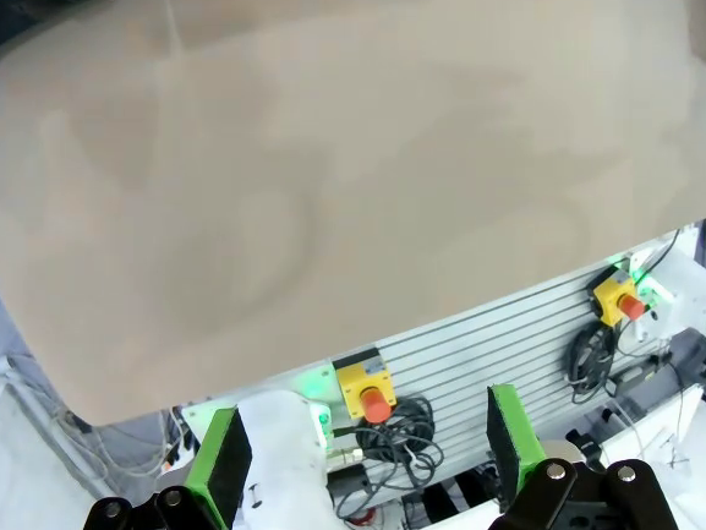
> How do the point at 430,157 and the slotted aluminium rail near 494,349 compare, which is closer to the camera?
the point at 430,157
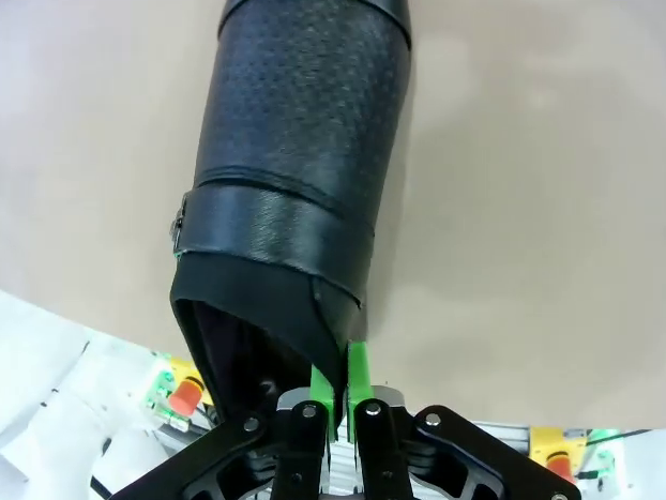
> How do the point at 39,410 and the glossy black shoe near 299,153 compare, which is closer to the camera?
the glossy black shoe near 299,153
